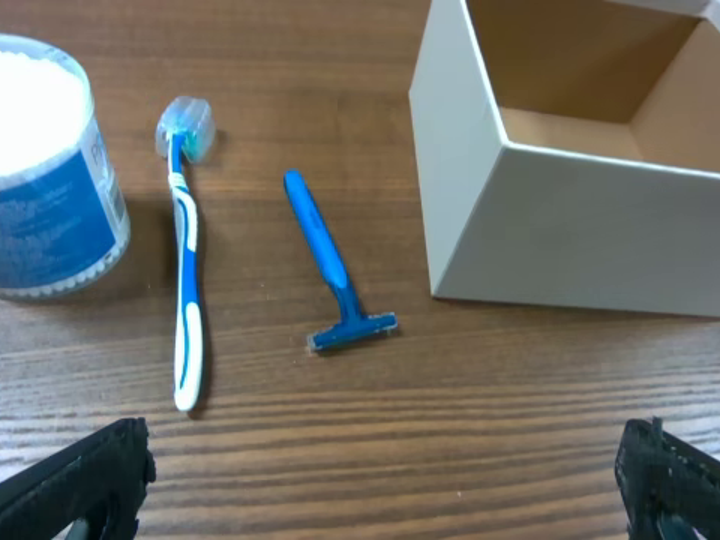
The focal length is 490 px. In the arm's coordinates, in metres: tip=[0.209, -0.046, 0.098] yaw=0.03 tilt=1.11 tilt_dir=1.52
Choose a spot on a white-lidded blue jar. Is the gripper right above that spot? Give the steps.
White-lidded blue jar: pixel (14, 195)
Going straight down, the gripper lands at: (332, 537)
Gap right in the image ≈ -0.127 m
Gap up in the image ≈ 0.095 m
Image right, in the arm's axes = (cos(yaw), sin(yaw)) = (cos(0.03), sin(0.03)) = (1.000, 0.030)
Image up, in the arm's axes = (-sin(yaw), cos(yaw)) = (-0.030, 1.000)
Move = gap right × image right + gap up × image up = -0.127 × (1.000, 0.030) + 0.095 × (-0.030, 1.000) = (-0.130, 0.091) m
Target = tip + move = (0.209, -0.046) + (-0.130, 0.091) = (0.079, 0.045) m
Length of the move = √((-0.130)² + 0.091²) = 0.159 m
Lined up (within 0.02 m)? 0.159 ≥ 0.02, so no
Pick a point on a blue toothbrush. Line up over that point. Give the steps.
Blue toothbrush: pixel (186, 126)
Going straight down, the gripper lands at: (332, 537)
Gap right in the image ≈ -0.100 m
Gap up in the image ≈ 0.201 m
Image right, in the arm's axes = (cos(yaw), sin(yaw)) = (cos(0.03), sin(0.03)) = (1.000, 0.030)
Image up, in the arm's axes = (-sin(yaw), cos(yaw)) = (-0.030, 1.000)
Move = gap right × image right + gap up × image up = -0.100 × (1.000, 0.030) + 0.201 × (-0.030, 1.000) = (-0.106, 0.198) m
Target = tip + move = (0.209, -0.046) + (-0.106, 0.198) = (0.103, 0.152) m
Length of the move = √((-0.106)² + 0.198²) = 0.225 m
Lined up to begin with (within 0.02 m)? 0.225 ≥ 0.02, so no
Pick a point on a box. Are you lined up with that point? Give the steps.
Box: pixel (644, 171)
Going straight down, the gripper lands at: (332, 537)
Gap right in the image ≈ 0.110 m
Gap up in the image ≈ 0.123 m
Image right, in the arm's axes = (cos(yaw), sin(yaw)) = (cos(0.03), sin(0.03)) = (1.000, 0.030)
Image up, in the arm's axes = (-sin(yaw), cos(yaw)) = (-0.030, 1.000)
Move = gap right × image right + gap up × image up = 0.110 × (1.000, 0.030) + 0.123 × (-0.030, 1.000) = (0.106, 0.126) m
Target = tip + move = (0.209, -0.046) + (0.106, 0.126) = (0.315, 0.080) m
Length of the move = √(0.106² + 0.126²) = 0.165 m
Lined up (within 0.02 m)? 0.165 ≥ 0.02, so no
